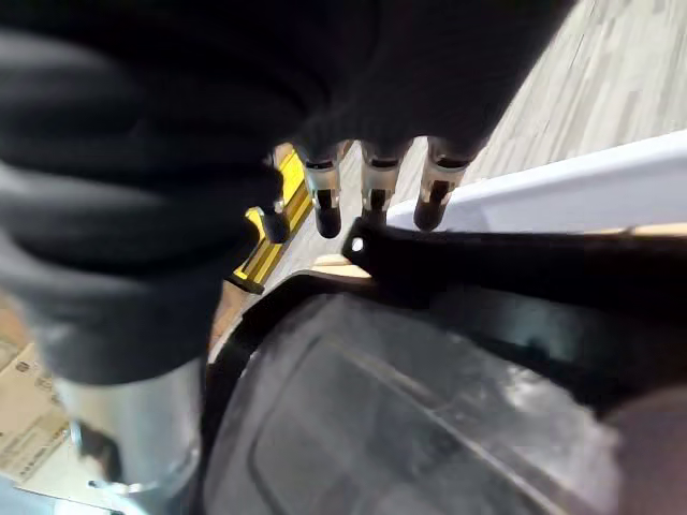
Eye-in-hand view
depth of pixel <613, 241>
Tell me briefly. Looks like 12.9 cm.
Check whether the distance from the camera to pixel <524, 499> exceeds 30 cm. no
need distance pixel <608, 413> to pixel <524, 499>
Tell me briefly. About 4.5 cm.
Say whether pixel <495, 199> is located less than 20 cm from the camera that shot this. no
